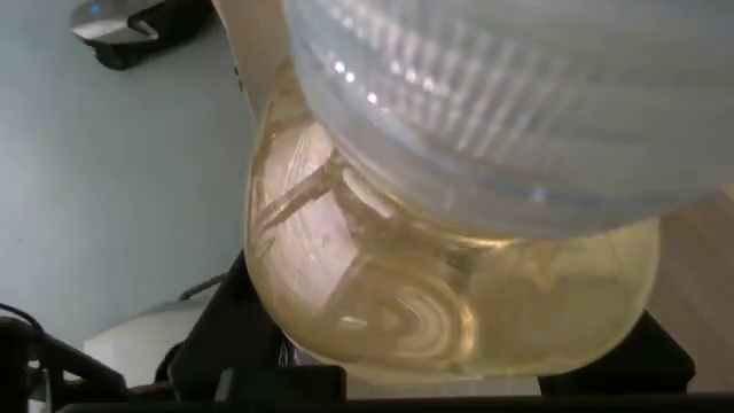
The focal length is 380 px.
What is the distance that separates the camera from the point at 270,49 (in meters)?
0.61

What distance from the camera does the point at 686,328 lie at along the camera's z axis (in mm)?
353

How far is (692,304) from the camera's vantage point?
1.190 feet

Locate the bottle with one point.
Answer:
(459,264)

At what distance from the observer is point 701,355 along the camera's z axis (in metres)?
0.34
